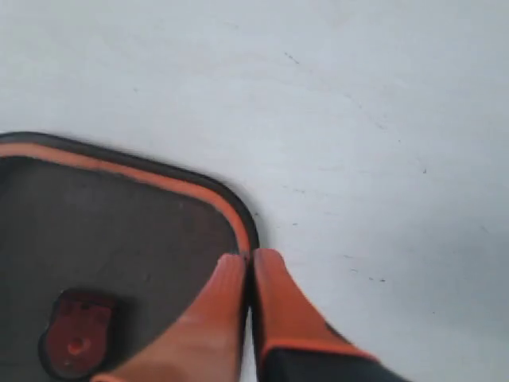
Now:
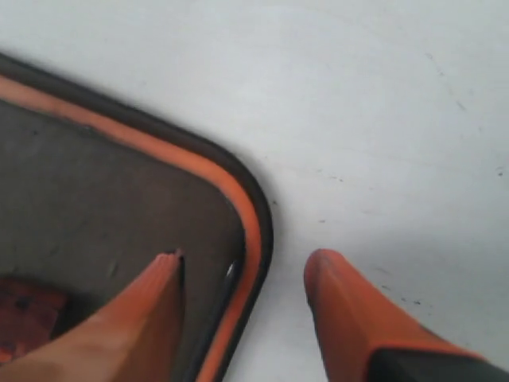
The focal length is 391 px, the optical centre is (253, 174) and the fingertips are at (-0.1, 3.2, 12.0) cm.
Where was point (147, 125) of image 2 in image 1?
[158, 169]
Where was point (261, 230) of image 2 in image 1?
[248, 235]
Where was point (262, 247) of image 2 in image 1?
[250, 248]
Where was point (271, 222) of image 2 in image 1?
[255, 229]
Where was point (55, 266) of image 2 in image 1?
[104, 277]
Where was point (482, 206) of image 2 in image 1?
[416, 198]
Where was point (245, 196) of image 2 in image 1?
[233, 211]
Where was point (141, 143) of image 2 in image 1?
[154, 181]
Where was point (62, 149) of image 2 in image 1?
[102, 193]
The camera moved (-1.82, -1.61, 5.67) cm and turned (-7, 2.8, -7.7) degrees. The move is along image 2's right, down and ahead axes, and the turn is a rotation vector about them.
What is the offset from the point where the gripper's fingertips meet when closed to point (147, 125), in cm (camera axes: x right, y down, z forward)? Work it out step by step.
In image 1: (158, 169)
Lens distortion: small
Without the rotation = (158, 169) rotated by (7, -2.8, 7.7) degrees = (141, 106)
Disparity in y = 106 − 125 = -19 px
Pixels from centre = 106 − 174 = -68 px
Depth = (focal length × move down − pixels from centre × move ahead) / disparity = (391 × (-1.61) − (-68) × 5.67) / (-19) = (-629.51 − (-385.56)) / (-19) = -243.95 / (-19) = 12.8 cm
Right of the camera = (x − centre x) × depth / focal length = (147 − 253) × 12.8 / 391 = -3.5 cm
Down from the camera = (y − centre y) × depth / focal length = (125 − 174) × 12.8 / 391 = -1.6 cm
From the fingertips = (right, down, depth) − fingertips = (-3.5, -1.6, 12.8) − (-0.1, 3.2, 12.0) = (-3.4, -4.8, 0.8) cm
Between the fingers? no
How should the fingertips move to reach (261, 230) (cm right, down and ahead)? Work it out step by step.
In image 1: (248, 235)
Lens distortion: small
Without the rotation = (248, 235) rotated by (7, -2.8, 7.7) degrees = (224, 184)
Disparity in y = 184 − 230 = -46 px
Pixels from centre = 184 − 174 = 10 px
Depth = (focal length × move down − pixels from centre × move ahead) / disparity = (391 × (-1.61) − 10 × 5.67) / (-46) = (-629.51 − 56.7) / (-46) = -686.21 / (-46) = 14.9 cm
Right of the camera = (x − centre x) × depth / focal length = (261 − 253) × 14.9 / 391 = 0.3 cm
Down from the camera = (y − centre y) × depth / focal length = (230 − 174) × 14.9 / 391 = 2.1 cm
From the fingertips = (right, down, depth) − fingertips = (0.3, 2.1, 14.9) − (-0.1, 3.2, 12.0) = (0.4, -1.1, 2.9) cm
Between the fingers? no
